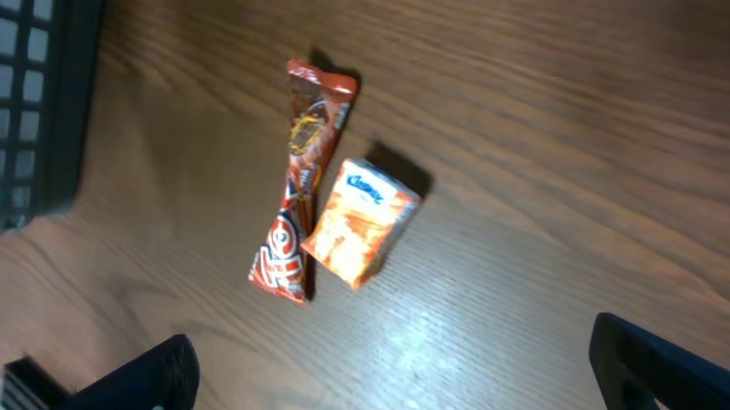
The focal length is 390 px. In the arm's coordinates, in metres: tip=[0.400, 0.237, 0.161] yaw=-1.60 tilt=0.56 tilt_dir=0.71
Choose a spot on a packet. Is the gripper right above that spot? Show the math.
Packet: at (325, 90)
Spot straight below the gripper: (484, 262)
Offset right in the picture ≈ -0.105 m
Offset up in the picture ≈ 0.115 m
Picture right, in the arm's axes = (cos(yaw), sin(yaw)) = (cos(-1.60), sin(-1.60)) = (-0.029, -1.000)
Picture up, in the arm's axes = (-sin(yaw), cos(yaw)) = (1.000, -0.029)
Move = offset right × picture right + offset up × picture up = -0.105 × (-0.029, -1.000) + 0.115 × (1.000, -0.029) = (0.118, 0.102) m
Target = tip + move = (0.400, 0.237) + (0.118, 0.102) = (0.518, 0.339) m
Distance to move = √(0.118² + 0.102²) = 0.156 m
Lined up (within 0.02 m)? 0.156 ≥ 0.02, so no
